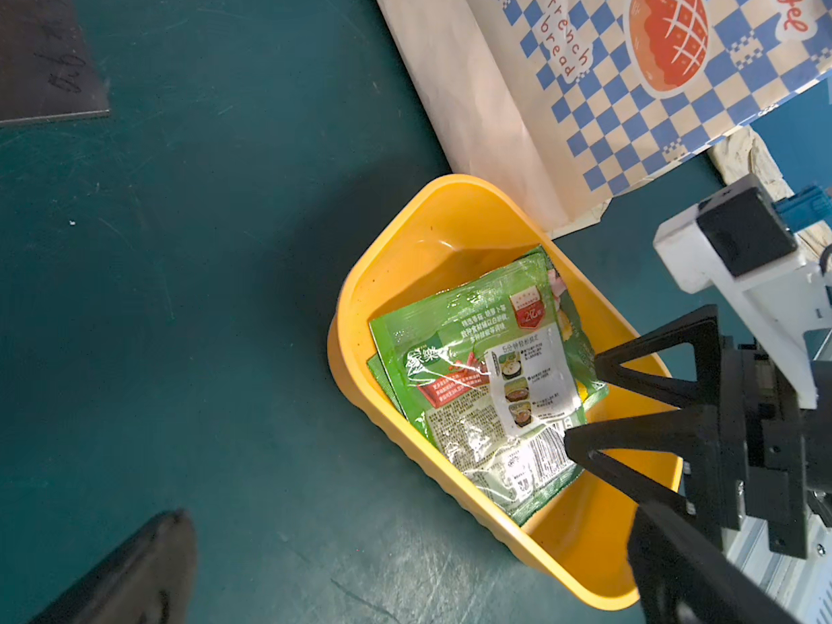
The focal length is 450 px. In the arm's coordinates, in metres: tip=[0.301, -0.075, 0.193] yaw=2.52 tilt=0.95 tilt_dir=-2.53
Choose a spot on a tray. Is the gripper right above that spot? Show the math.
Tray: at (449, 219)
Going straight down, the gripper lands at: (277, 471)
Error right in the picture ~ 0.098 m
Error up in the picture ~ 0.154 m
Picture right, in the arm's axes = (cos(yaw), sin(yaw)) = (cos(2.52), sin(2.52)) = (-0.813, 0.582)
Picture up, in the arm's axes = (-sin(yaw), cos(yaw)) = (-0.582, -0.813)
Move = error right * picture right + error up * picture up = 0.098 * (-0.813, 0.582) + 0.154 * (-0.582, -0.813) = (-0.169, -0.068) m
Target = tip + move = (0.301, -0.075) + (-0.169, -0.068) = (0.132, -0.143) m
Distance to move = sqrt((-0.169)**2 + (-0.068)**2) = 0.182 m
Lined up (within 0.02 m)? 0.182 >= 0.02, so no
